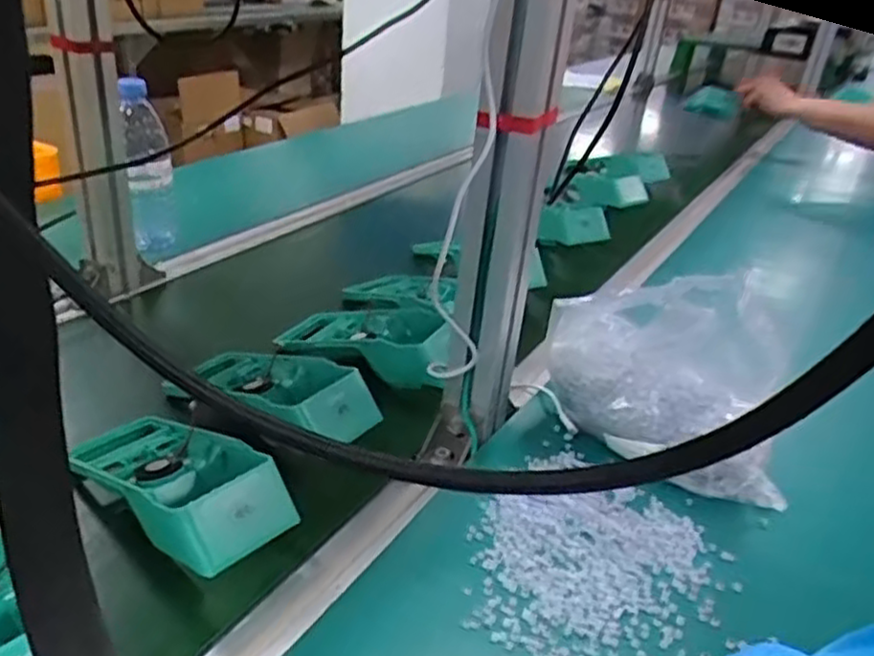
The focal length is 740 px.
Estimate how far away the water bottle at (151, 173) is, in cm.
90.8
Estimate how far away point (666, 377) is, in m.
0.537
